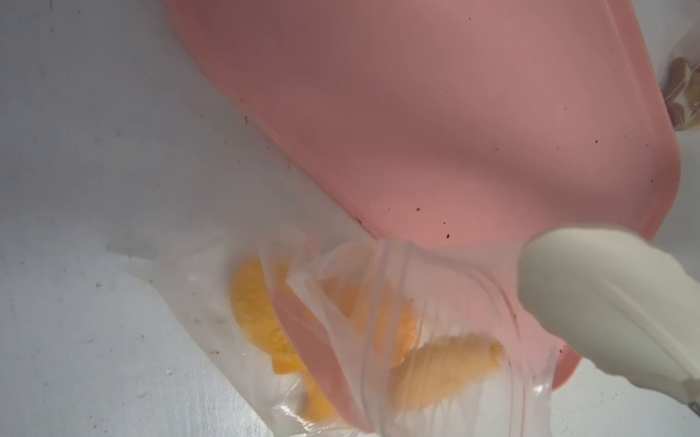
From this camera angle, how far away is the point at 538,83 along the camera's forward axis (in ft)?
0.728

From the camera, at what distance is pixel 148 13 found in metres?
0.158

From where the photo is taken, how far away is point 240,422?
0.176m

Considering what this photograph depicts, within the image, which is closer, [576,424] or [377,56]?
[377,56]

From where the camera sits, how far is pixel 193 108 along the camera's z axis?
0.539 ft

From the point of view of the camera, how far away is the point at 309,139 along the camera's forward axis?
178 millimetres

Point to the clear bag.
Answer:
[498, 435]

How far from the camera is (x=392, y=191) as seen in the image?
19.3 cm

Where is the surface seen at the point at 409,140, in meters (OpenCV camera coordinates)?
(0.033, -0.038, 0.195)

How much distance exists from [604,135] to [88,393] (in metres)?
0.327

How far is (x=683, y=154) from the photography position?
28.5cm

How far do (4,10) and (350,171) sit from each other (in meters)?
0.124

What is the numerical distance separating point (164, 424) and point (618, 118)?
0.332 m

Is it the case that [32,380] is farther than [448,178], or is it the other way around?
[448,178]

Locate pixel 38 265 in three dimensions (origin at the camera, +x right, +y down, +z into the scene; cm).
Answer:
(-11.1, 1.8, 15.0)

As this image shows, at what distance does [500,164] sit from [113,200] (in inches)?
7.60

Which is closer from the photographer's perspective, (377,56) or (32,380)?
(32,380)

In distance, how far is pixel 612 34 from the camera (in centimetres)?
24.1
